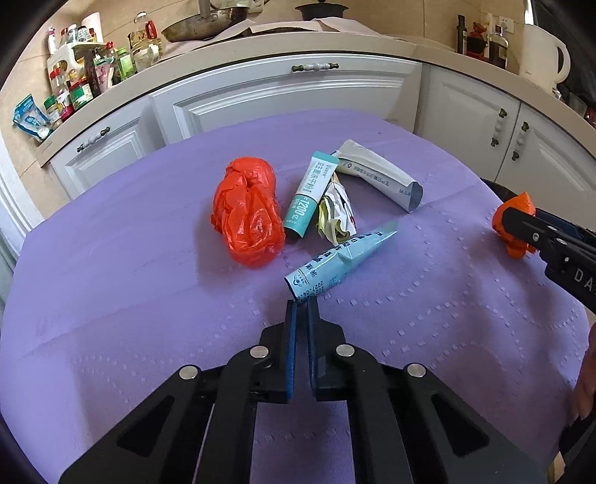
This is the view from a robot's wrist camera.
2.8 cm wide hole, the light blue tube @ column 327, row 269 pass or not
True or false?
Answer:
True
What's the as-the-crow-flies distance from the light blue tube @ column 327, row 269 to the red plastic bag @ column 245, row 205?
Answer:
Approx. 59 mm
